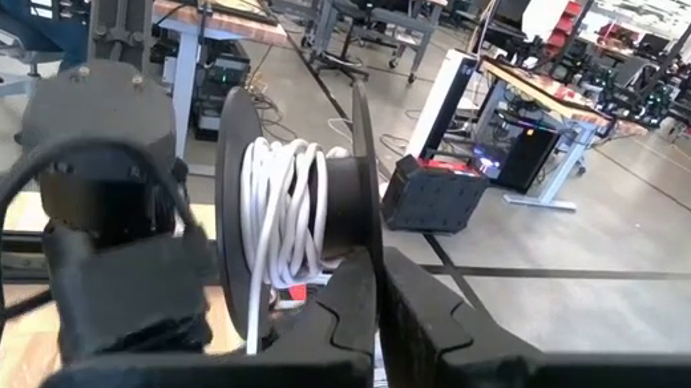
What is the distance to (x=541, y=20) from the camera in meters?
3.357

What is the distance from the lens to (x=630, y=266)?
281.4 cm

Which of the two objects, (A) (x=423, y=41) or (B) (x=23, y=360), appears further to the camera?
(A) (x=423, y=41)

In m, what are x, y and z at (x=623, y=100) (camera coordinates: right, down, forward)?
(1.897, -0.639, 2.940)

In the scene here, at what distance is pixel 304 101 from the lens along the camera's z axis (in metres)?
3.648

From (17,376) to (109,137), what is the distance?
1.208 ft

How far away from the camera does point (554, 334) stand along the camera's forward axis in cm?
201.7

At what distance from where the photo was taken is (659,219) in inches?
142.62

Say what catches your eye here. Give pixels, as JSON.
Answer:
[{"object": "white cable", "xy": [290, 213]}]

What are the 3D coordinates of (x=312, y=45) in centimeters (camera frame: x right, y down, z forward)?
(-36.8, -165.2, 474.7)

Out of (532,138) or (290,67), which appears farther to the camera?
(290,67)

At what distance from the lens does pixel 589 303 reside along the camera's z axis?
231.1 cm

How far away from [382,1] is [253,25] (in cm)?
291.8

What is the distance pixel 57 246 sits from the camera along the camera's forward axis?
208 mm

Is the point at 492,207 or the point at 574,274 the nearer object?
the point at 574,274

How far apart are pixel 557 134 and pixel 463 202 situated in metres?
1.225

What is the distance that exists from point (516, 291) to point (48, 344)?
85.38 inches

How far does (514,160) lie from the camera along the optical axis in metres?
3.234
